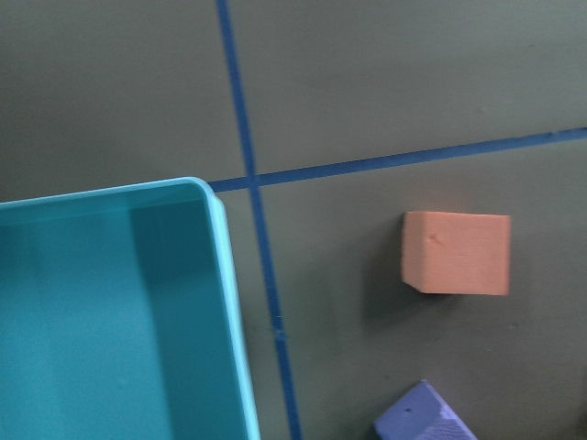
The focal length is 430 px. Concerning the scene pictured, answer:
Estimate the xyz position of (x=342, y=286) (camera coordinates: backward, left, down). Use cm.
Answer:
(-35.9, -4.1, 5.4)

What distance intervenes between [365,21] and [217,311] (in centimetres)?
26.9

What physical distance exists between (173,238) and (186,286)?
4.1 centimetres

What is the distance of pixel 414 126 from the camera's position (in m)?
0.358

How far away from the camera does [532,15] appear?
14.15 inches

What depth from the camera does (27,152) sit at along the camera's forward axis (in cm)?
34.4

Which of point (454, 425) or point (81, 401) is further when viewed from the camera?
point (81, 401)

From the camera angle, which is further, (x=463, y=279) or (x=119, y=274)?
(x=119, y=274)

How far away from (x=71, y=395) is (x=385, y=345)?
0.263m

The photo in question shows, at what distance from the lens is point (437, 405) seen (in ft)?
1.135

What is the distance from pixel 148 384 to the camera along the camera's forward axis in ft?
1.153

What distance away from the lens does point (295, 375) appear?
0.359 m

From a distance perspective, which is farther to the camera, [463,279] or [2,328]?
[2,328]

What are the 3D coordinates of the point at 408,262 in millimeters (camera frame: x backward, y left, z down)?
(-347, -93, 33)

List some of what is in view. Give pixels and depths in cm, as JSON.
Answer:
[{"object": "orange cube", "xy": [458, 252], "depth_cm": 30.9}, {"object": "purple cube", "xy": [424, 417], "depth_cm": 34.5}]

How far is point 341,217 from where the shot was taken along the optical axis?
35.7 centimetres

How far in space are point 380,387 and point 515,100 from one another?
269mm

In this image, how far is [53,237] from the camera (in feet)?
1.132
